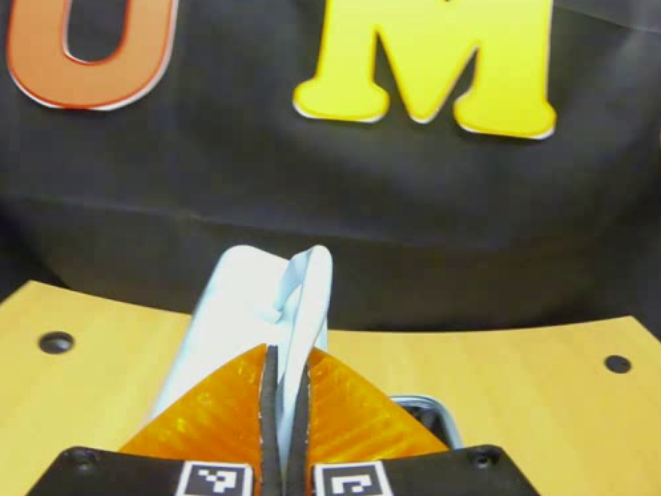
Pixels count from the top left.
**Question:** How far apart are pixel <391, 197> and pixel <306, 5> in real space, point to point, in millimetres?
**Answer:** I get 275 millimetres.

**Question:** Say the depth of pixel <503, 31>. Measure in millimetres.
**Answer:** 402 millimetres.

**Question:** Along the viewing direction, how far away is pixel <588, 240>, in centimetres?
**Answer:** It's about 53.6 centimetres away.

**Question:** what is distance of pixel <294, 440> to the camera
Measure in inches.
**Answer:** Approximately 3.7 inches.

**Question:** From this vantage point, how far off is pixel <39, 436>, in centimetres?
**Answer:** Pixel <39, 436> sits about 32.1 centimetres away.

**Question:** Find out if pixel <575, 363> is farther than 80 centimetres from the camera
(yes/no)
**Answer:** No

